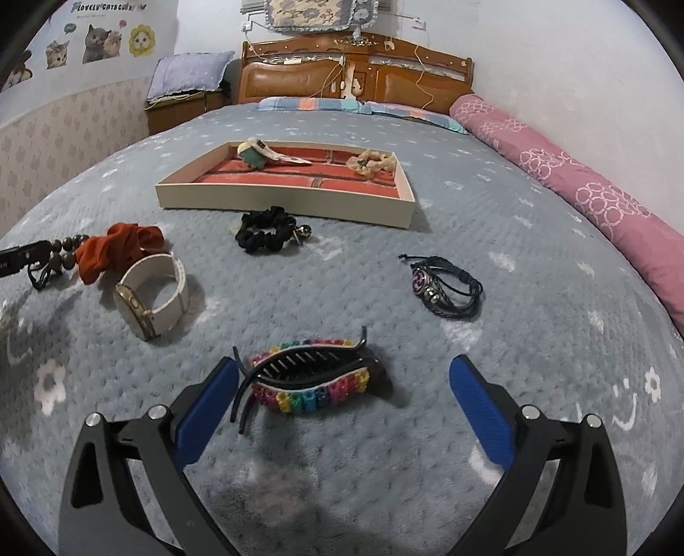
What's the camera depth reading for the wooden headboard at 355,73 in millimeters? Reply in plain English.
The camera's distance to the wooden headboard at 355,73 comes out to 1457 millimetres.

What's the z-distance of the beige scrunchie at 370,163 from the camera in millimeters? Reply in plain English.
Relative to the camera, the beige scrunchie at 370,163 sits at a depth of 394 millimetres.

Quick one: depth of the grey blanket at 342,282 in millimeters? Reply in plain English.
From the lens, the grey blanket at 342,282 is about 215 millimetres away.

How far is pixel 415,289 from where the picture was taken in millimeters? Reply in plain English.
The depth of pixel 415,289 is 209 millimetres.

